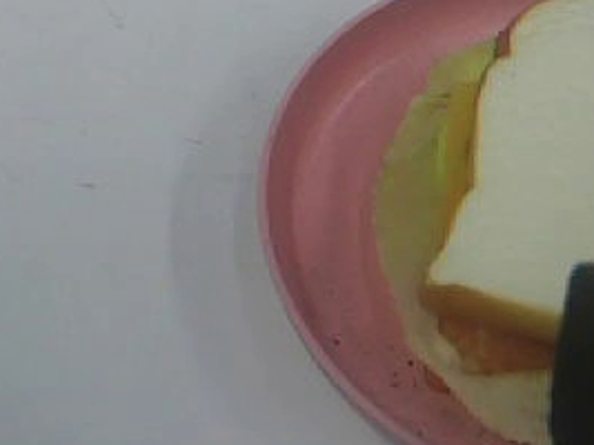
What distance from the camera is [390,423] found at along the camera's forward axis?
0.352 metres

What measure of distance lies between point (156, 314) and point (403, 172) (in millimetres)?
100

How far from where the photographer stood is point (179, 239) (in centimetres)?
41.2

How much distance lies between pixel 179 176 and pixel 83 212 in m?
0.038

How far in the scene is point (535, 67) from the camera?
14.93 inches

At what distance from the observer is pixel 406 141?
1.329 ft

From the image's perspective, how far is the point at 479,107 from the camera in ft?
1.219

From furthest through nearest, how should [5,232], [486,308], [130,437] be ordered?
[5,232] → [130,437] → [486,308]

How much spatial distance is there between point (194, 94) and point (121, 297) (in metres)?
0.091

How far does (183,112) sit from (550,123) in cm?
14.8

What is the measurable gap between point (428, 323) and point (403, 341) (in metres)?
0.026

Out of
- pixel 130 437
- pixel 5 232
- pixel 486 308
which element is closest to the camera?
pixel 486 308

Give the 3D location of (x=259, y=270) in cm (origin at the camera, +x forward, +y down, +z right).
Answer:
(40.4, 1.7, -1.4)

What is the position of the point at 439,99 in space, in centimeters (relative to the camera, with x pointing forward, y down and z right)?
(40.9, -4.5, 5.2)

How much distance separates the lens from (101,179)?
0.426 metres

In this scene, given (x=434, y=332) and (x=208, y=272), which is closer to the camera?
(x=434, y=332)

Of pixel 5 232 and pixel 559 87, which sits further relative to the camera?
pixel 5 232

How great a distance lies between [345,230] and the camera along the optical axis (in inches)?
15.97

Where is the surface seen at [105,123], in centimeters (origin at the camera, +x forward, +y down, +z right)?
(43.9, -3.9, -7.6)

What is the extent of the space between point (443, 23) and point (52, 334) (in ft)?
0.620

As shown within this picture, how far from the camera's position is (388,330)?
0.386 metres

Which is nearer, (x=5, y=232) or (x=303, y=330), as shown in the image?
(x=303, y=330)

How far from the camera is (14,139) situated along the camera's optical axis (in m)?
0.437
